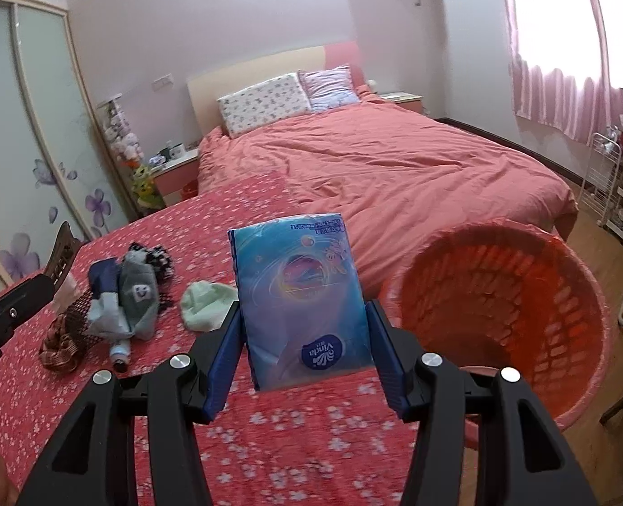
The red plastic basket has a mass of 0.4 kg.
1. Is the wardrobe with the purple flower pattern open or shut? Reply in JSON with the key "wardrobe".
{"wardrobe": "shut"}
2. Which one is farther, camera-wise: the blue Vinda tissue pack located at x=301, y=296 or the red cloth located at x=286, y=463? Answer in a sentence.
The red cloth is more distant.
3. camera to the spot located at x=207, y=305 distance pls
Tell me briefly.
Maybe 0.9 feet.
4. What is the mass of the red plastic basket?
The red plastic basket has a mass of 0.4 kg.
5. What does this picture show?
A black gripper holds a blue pack above a red floral cloth in a bedroom, with some bundled cloth items, a red plastic basket and a bed with pink bedding in view.
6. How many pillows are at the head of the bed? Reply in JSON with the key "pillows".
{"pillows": 2}
